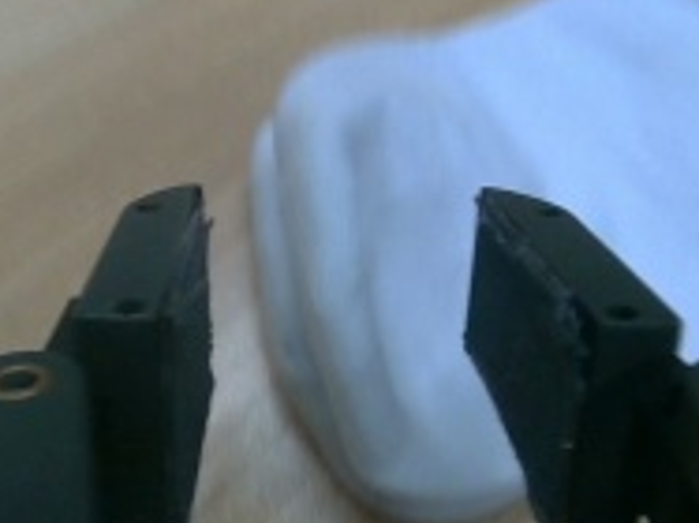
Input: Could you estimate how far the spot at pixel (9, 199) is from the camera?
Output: Roughly 15.6 cm.
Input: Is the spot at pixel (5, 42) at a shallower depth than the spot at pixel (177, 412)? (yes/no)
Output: No
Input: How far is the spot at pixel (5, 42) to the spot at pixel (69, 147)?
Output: I get 3.2 cm.
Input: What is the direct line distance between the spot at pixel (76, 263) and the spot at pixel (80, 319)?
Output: About 7.8 cm.
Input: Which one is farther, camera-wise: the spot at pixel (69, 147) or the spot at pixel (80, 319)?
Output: The spot at pixel (69, 147) is further away.
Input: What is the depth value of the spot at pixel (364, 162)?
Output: 15.7 cm, roughly.
